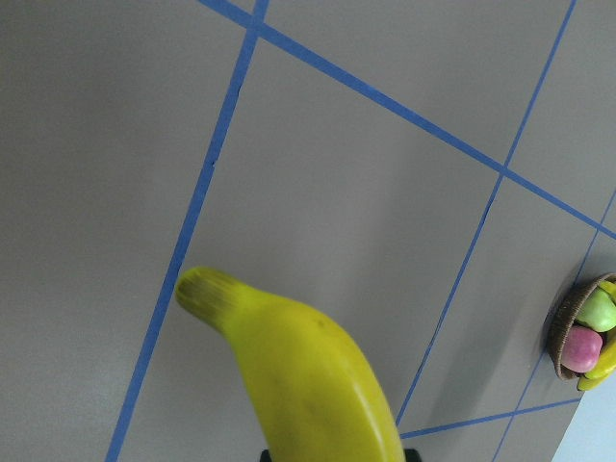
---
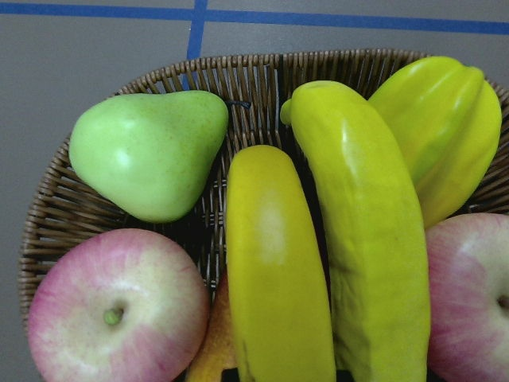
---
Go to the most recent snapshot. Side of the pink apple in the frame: left.
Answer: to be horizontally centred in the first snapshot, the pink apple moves left.
